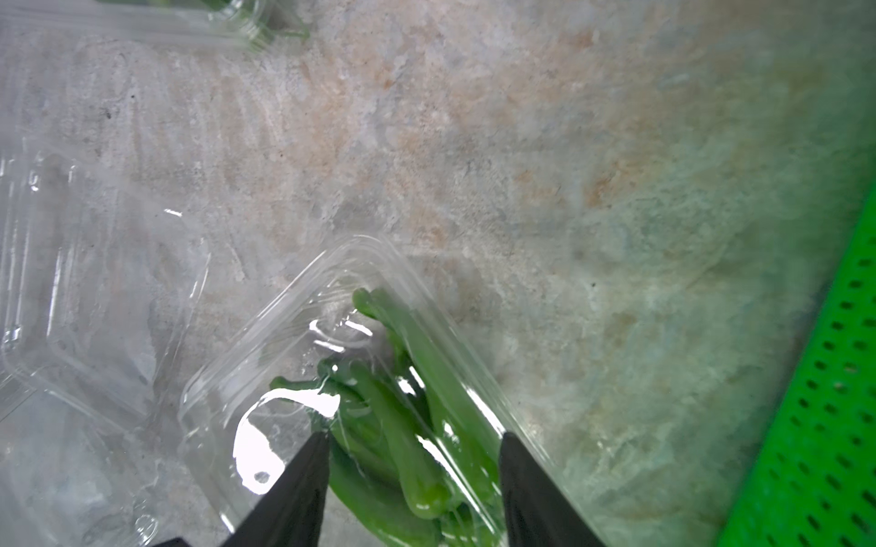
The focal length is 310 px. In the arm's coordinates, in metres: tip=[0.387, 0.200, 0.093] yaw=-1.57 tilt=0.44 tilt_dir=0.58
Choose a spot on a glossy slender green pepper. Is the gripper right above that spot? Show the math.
Glossy slender green pepper: pixel (357, 488)
Going straight down, the gripper lands at: (461, 355)
Gap right in the picture ≈ -0.042 m
Gap up in the picture ≈ -0.051 m
Picture right, in the arm's axes = (cos(yaw), sin(yaw)) = (cos(-1.57), sin(-1.57)) = (0.001, -1.000)
Picture up, in the arm's axes = (-sin(yaw), cos(yaw)) = (1.000, 0.001)
Move = gap right × picture right + gap up × picture up = -0.042 × (0.001, -1.000) + (-0.051) × (1.000, 0.001) = (-0.051, 0.042) m
New position = tip + move = (0.387, 0.200) + (-0.051, 0.042) = (0.336, 0.242) m
Length of the move = √((-0.051)² + 0.042²) = 0.066 m
Lined up (within 0.02 m)? 0.066 ≥ 0.02, so no
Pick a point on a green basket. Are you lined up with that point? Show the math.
Green basket: pixel (774, 519)
Going straight down, the gripper lands at: (461, 355)
Gap right in the picture ≈ 0.126 m
Gap up in the picture ≈ -0.039 m
Picture right, in the arm's axes = (cos(yaw), sin(yaw)) = (cos(-1.57), sin(-1.57)) = (0.001, -1.000)
Picture up, in the arm's axes = (-sin(yaw), cos(yaw)) = (1.000, 0.001)
Move = gap right × picture right + gap up × picture up = 0.126 × (0.001, -1.000) + (-0.039) × (1.000, 0.001) = (-0.039, -0.126) m
New position = tip + move = (0.387, 0.200) + (-0.039, -0.126) = (0.348, 0.074) m
Length of the move = √((-0.039)² + (-0.126)²) = 0.132 m
Lined up (within 0.02 m)? 0.132 ≥ 0.02, so no
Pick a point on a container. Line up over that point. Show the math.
Container: pixel (296, 322)
Going straight down, the gripper lands at: (461, 355)
Gap right in the picture ≈ -0.105 m
Gap up in the picture ≈ 0.011 m
Picture right, in the arm's axes = (cos(yaw), sin(yaw)) = (cos(-1.57), sin(-1.57)) = (0.001, -1.000)
Picture up, in the arm's axes = (-sin(yaw), cos(yaw)) = (1.000, 0.001)
Move = gap right × picture right + gap up × picture up = -0.105 × (0.001, -1.000) + 0.011 × (1.000, 0.001) = (0.011, 0.105) m
New position = tip + move = (0.387, 0.200) + (0.011, 0.105) = (0.398, 0.305) m
Length of the move = √(0.011² + 0.105²) = 0.106 m
Lined up to begin with (within 0.02 m)? 0.106 ≥ 0.02, so no
